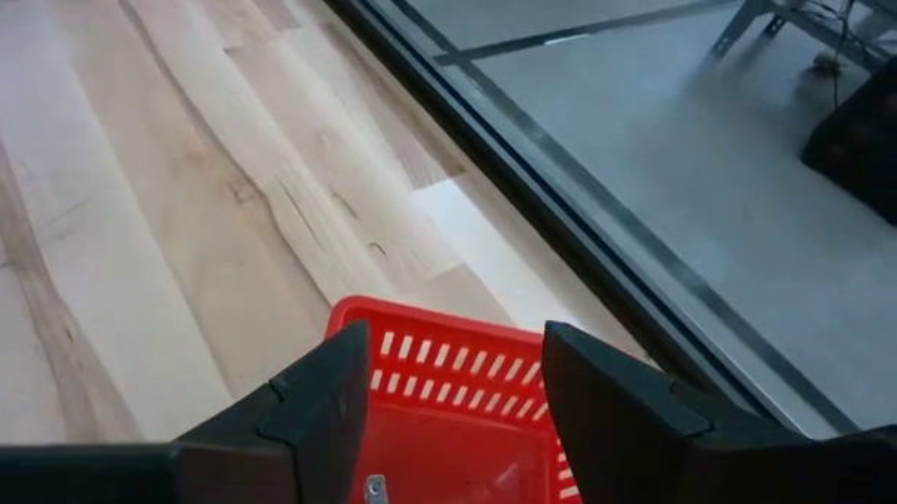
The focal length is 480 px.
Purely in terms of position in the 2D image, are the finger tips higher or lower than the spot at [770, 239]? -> In the 2D image, the finger tips appear lower than the spot at [770, 239].
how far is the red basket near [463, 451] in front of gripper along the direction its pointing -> I'd say 0.062 m.
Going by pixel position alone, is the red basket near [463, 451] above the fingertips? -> No.
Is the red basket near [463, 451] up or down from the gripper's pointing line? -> Shift down.
